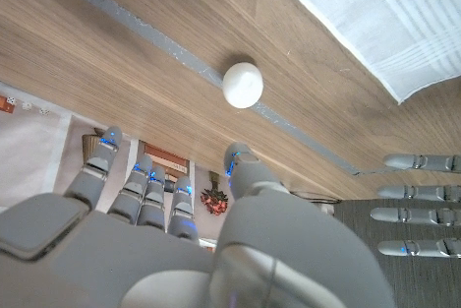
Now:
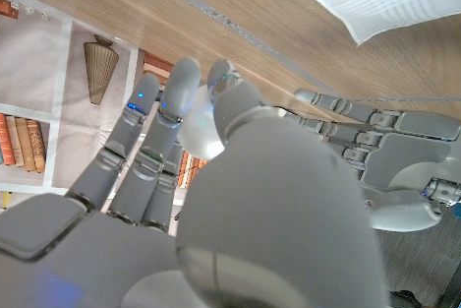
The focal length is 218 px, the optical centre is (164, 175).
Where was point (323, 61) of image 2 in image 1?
[345, 131]
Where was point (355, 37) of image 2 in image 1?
[394, 96]
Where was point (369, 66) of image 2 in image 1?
[396, 131]
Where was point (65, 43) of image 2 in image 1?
[62, 135]
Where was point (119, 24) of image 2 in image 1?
[123, 114]
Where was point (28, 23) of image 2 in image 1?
[23, 116]
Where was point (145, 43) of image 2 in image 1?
[147, 133]
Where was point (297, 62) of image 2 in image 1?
[314, 136]
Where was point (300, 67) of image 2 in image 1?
[316, 141]
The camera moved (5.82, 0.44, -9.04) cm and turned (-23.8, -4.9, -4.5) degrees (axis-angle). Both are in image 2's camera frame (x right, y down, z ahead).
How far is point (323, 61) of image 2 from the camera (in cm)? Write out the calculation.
Match in image 1: (345, 131)
Lens distortion: small, but non-square pixels can throw off triangulation
Depth by eye ≈ 35.7 cm
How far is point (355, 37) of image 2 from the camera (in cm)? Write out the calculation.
Match in image 1: (394, 96)
Lens distortion: small, but non-square pixels can throw off triangulation
Depth by eye ≈ 26.5 cm
